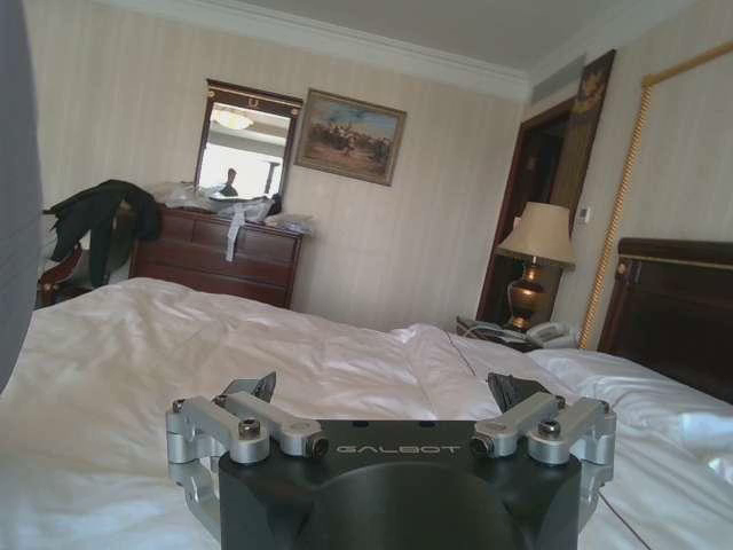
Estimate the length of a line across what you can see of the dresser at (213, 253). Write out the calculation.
Physical span ≈ 105.0 cm
Endpoints: (151, 241), (296, 270)
Span in pixels = √((296 - 151)² + (270 - 241)²) = 148 px
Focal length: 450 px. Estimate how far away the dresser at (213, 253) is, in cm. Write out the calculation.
Depth = focal length × physical span / span in pixels = 450 × 105.0 / 148 = 319.3 cm
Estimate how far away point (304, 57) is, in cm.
357.0
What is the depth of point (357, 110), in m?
3.644
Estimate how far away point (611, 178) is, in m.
2.382
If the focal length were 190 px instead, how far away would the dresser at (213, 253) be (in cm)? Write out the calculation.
Depth = focal length × physical span / span in pixels = 190 × 105.0 / 148 = 134.8 cm
